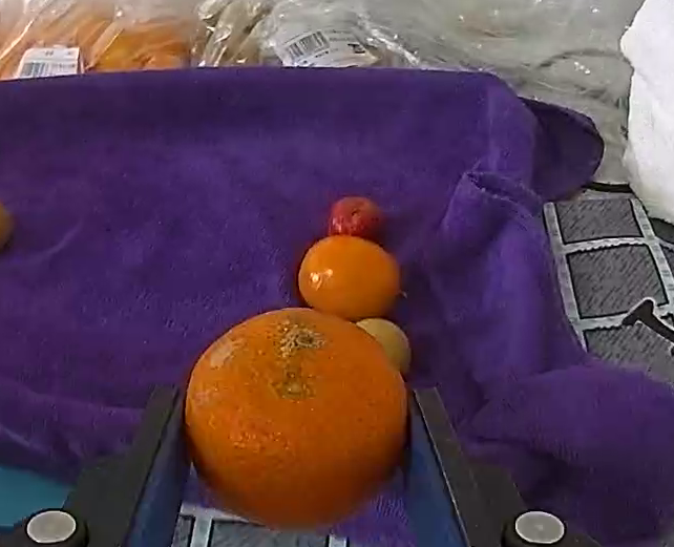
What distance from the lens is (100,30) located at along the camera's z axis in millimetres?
370

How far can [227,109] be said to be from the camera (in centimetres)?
32.6

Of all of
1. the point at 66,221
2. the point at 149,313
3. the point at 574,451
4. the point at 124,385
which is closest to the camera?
the point at 574,451

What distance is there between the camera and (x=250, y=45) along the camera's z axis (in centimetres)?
33.9

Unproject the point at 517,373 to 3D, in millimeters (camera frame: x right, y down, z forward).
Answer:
(54, 30, 187)

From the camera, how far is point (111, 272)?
0.874 ft

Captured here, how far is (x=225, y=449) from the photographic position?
0.101 metres

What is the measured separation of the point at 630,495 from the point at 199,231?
203 millimetres

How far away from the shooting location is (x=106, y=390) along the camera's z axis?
22.4 centimetres

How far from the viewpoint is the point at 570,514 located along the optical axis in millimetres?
166

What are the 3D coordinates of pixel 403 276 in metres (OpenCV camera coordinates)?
(0.026, 0.001, 0.253)

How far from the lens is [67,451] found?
188 millimetres

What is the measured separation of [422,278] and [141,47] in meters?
0.238

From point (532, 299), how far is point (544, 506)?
0.226 ft

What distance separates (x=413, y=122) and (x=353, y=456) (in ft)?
0.769

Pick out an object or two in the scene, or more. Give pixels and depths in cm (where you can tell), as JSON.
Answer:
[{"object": "towel", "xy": [178, 177], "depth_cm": 30.9}, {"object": "red fruit", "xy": [357, 216], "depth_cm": 25.7}, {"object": "tan fruit", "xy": [388, 340]}]

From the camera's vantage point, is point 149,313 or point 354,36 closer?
point 149,313

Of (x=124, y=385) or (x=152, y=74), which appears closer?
(x=124, y=385)
